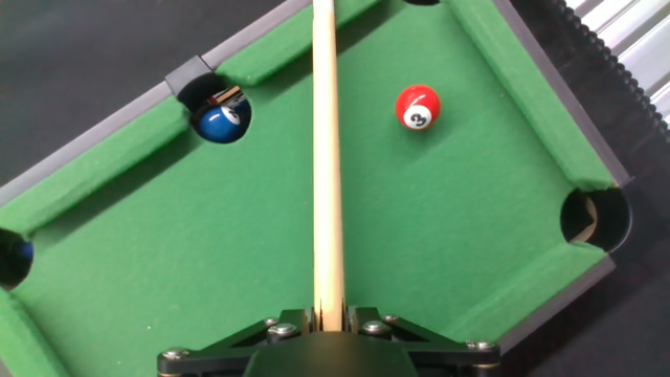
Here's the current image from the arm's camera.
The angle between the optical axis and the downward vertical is 4 deg.
